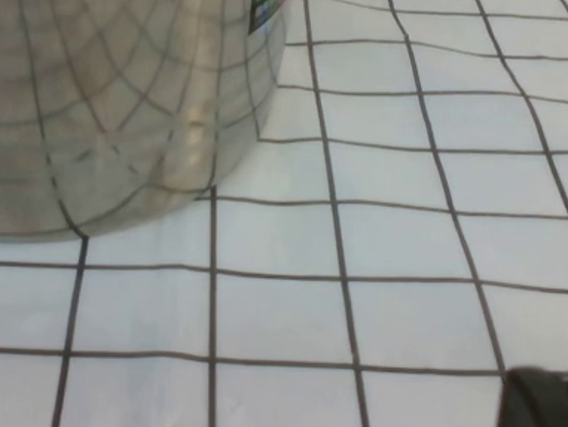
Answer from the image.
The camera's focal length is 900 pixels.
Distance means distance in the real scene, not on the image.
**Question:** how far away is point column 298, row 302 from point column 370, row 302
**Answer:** 2.7 centimetres

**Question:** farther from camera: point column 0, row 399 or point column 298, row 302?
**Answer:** point column 298, row 302

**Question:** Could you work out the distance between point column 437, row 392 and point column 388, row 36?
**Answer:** 21.8 centimetres

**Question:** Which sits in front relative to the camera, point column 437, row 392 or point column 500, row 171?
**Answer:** point column 437, row 392

